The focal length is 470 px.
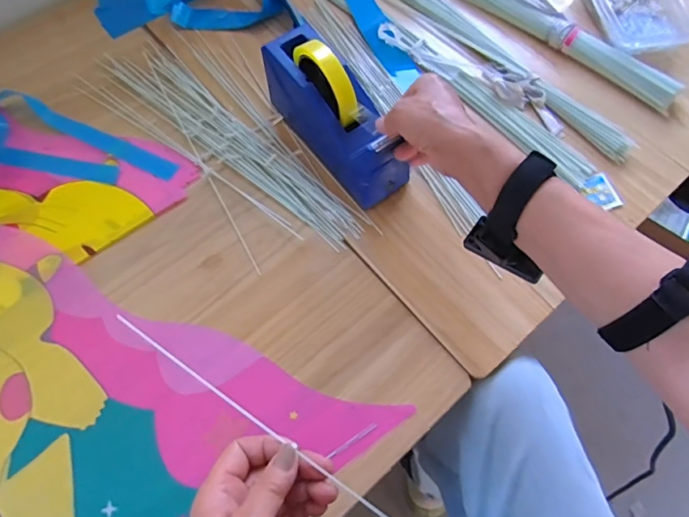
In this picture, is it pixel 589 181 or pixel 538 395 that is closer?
pixel 538 395

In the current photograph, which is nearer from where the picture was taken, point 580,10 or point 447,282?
point 447,282

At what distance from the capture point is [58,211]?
0.57 meters

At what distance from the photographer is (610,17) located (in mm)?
608

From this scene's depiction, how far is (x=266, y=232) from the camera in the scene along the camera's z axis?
0.55m

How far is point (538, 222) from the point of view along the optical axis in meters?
0.33

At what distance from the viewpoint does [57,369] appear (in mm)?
502

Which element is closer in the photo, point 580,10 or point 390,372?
point 390,372

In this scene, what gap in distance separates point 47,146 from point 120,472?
1.295 feet

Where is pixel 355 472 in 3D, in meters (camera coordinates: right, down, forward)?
(0.012, 0.201, 0.452)

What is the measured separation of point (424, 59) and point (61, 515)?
643 millimetres

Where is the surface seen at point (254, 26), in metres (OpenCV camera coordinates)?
(-0.126, -0.329, 0.673)

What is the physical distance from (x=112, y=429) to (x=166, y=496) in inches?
3.22

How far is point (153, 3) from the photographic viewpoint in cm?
67.9

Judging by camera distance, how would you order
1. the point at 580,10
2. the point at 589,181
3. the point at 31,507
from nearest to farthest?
the point at 31,507
the point at 589,181
the point at 580,10

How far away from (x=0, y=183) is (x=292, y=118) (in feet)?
1.15

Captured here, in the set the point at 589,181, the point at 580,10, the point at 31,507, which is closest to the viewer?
the point at 31,507

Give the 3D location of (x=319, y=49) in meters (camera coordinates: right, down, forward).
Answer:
(-0.025, -0.217, 0.489)

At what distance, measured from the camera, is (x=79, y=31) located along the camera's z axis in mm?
685

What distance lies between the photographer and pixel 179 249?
0.55m

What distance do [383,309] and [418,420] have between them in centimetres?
11.9

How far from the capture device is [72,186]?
0.58 meters

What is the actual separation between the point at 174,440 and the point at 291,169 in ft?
1.04
